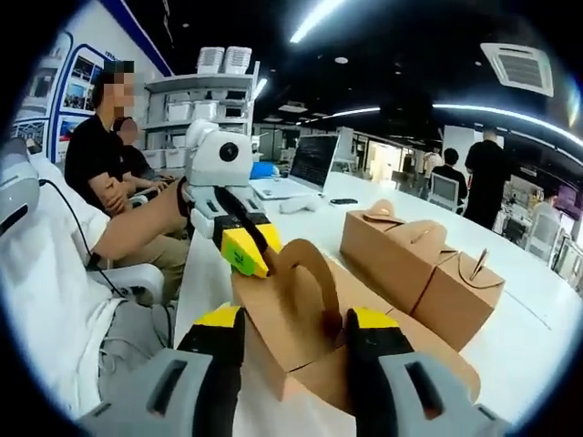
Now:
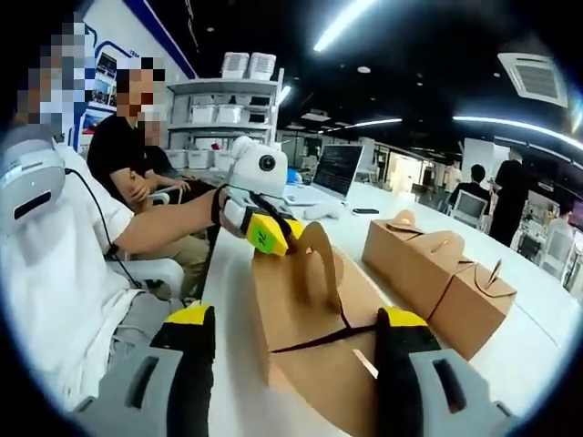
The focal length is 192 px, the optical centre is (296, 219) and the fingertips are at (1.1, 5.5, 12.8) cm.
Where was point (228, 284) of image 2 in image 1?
[206, 285]
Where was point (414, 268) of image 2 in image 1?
[394, 259]
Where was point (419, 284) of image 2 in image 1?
[400, 276]
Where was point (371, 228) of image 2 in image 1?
[347, 220]
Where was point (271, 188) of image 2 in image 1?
[235, 178]
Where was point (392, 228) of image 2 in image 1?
[369, 219]
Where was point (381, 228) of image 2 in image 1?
[357, 219]
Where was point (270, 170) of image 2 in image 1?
[232, 160]
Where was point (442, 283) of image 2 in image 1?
[424, 275]
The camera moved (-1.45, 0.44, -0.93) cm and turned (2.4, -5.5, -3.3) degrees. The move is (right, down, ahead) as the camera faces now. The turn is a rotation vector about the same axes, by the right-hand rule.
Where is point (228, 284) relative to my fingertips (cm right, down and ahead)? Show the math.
Match in image 1: (206, 285)
Lens distortion: too large to triangulate
Estimated depth ≈ 25.2 cm
Right of the camera ≈ -9.7 cm
Down from the camera ≈ 9.3 cm
Offset = (right, down, depth) − fingertips = (-9.7, 9.3, 25.2) − (1.1, 5.5, 12.8) = (-10.8, 3.8, 12.4) cm
Is that point where the fingertips would close? no
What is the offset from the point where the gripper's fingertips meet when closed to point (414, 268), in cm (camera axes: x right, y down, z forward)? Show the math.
Match in image 1: (394, 259)
Lens distortion: too large to triangulate
Estimated depth ≈ 22.9 cm
Right of the camera ≈ 16.7 cm
Down from the camera ≈ 6.9 cm
Offset = (right, down, depth) − fingertips = (16.7, 6.9, 22.9) − (1.1, 5.5, 12.8) = (15.6, 1.4, 10.1) cm
Is that point where the fingertips would close? no
